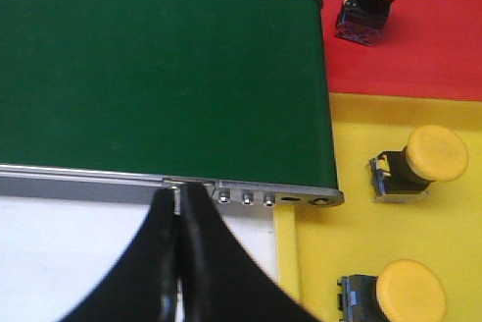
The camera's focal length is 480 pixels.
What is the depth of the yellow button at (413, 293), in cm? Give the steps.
Actual size ≈ 3.7 cm
Edges: (388, 319), (433, 273)
Size in pixels = sqrt((433 - 388)^2 + (319 - 273)^2) = 64 px
Distance from the camera = focal length * actual size / size in pixels = 480 * 3.7 / 64 = 27.8 cm
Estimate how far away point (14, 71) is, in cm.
32.4
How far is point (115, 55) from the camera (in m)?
0.336
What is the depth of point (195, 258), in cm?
8.3
